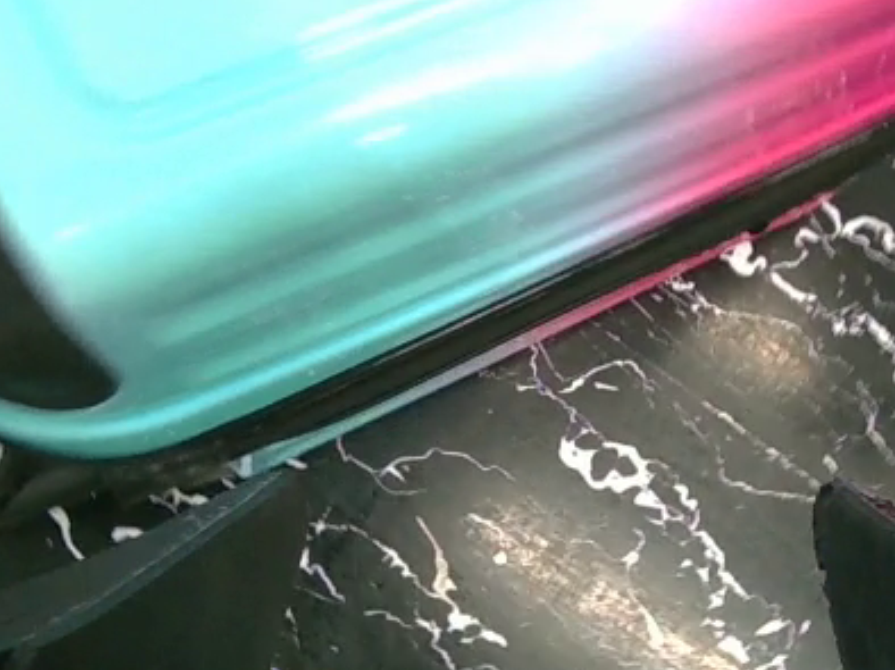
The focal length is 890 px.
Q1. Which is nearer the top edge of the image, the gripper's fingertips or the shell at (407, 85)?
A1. the shell at (407, 85)

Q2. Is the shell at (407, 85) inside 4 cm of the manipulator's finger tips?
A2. no

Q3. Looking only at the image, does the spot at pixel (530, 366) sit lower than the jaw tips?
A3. no

